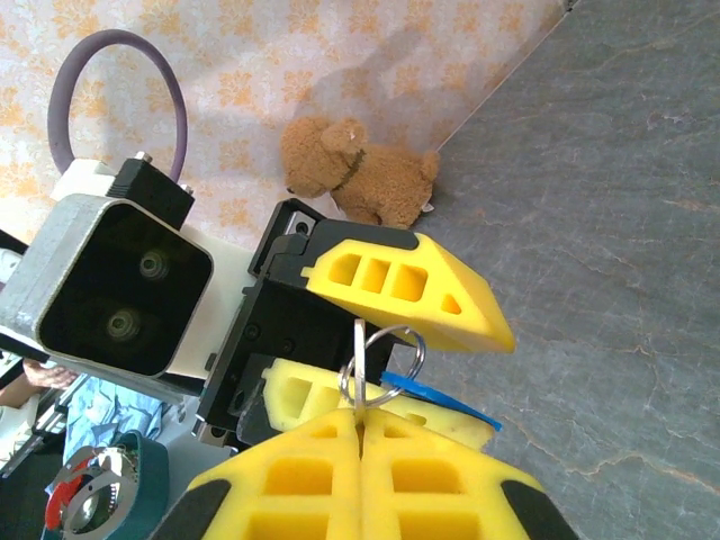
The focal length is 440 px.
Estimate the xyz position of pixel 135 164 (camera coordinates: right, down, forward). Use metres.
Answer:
(-0.064, -0.028, 0.122)

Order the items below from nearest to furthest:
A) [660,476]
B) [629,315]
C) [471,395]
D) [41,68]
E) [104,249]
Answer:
[104,249] < [660,476] < [629,315] < [471,395] < [41,68]

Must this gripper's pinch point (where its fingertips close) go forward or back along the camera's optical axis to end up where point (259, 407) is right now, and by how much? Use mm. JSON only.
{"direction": "forward", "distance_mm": 41}

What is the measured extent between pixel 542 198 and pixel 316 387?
1.655 ft

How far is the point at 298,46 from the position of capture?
25.01 inches

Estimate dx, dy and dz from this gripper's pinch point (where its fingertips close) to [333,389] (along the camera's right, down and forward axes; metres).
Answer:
(-0.009, 0.000, 0.034)

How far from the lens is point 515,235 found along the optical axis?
55.1 centimetres

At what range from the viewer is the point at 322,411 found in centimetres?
12.5

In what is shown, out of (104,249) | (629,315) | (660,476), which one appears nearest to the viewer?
(104,249)

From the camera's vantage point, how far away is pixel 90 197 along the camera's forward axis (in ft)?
0.392

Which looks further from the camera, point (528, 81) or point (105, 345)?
point (528, 81)

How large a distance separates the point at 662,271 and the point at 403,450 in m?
0.451

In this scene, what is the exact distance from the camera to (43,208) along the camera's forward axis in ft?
1.953

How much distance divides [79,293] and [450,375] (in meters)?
0.444

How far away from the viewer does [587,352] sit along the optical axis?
0.426 metres

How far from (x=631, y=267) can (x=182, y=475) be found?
2.263 ft

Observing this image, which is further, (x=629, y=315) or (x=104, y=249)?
(x=629, y=315)

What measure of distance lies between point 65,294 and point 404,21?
27.80 inches

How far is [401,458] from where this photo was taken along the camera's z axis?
7.1 cm

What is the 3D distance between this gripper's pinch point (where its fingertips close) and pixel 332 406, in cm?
3.5

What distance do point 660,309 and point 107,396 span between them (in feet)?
3.395

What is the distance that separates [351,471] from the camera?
0.218 feet

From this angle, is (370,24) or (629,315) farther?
(370,24)

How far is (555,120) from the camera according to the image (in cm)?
61.2

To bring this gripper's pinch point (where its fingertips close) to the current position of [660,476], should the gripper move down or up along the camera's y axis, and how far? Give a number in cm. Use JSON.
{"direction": "down", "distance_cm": 13.1}

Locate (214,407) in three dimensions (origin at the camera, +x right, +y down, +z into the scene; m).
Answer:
(-0.050, 0.047, 0.146)

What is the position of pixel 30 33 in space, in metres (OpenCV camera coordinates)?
(-0.387, -0.270, 0.506)
